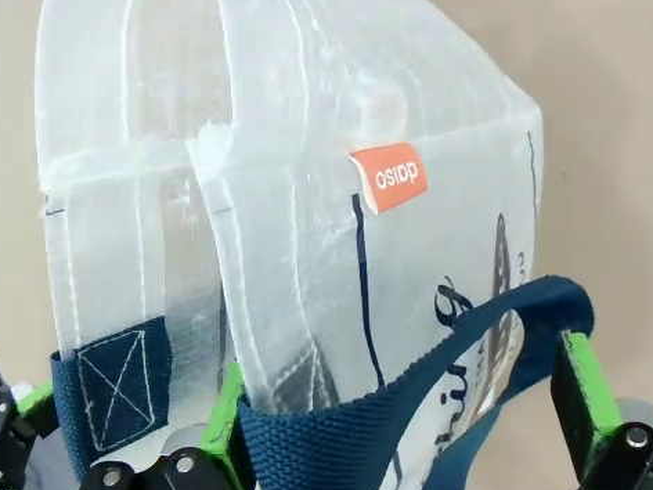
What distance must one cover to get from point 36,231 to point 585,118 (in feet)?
1.87

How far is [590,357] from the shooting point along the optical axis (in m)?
0.11

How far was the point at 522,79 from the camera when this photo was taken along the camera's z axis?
31.2cm

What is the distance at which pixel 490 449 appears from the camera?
1.328ft

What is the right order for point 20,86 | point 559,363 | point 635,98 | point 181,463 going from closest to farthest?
point 181,463 → point 559,363 → point 635,98 → point 20,86

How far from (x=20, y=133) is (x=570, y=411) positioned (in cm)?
59.0

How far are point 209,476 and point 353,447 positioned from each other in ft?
0.10

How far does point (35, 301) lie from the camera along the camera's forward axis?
56.2cm

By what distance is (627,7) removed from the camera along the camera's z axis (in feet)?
0.89

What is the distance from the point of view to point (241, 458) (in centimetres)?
10.6

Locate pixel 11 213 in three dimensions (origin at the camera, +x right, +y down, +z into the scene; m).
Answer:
(-0.390, -0.037, 0.536)

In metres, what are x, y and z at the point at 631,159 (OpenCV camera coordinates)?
(0.211, -0.059, 0.300)

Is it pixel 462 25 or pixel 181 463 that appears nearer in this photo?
pixel 181 463

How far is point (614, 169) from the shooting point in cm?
30.6

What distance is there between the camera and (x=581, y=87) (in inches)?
11.77

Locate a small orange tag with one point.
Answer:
(390, 179)

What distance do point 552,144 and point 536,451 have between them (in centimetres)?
26.6

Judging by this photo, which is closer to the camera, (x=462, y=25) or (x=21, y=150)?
(x=462, y=25)
